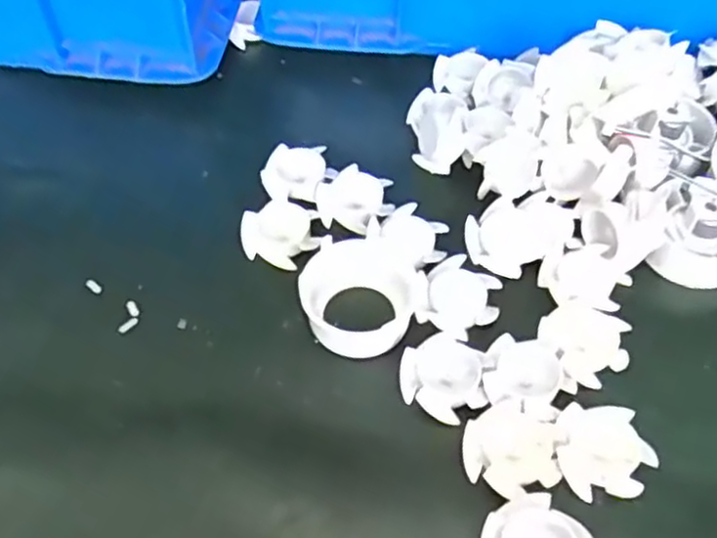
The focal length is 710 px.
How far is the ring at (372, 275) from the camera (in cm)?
33.7
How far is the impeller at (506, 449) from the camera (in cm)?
29.8
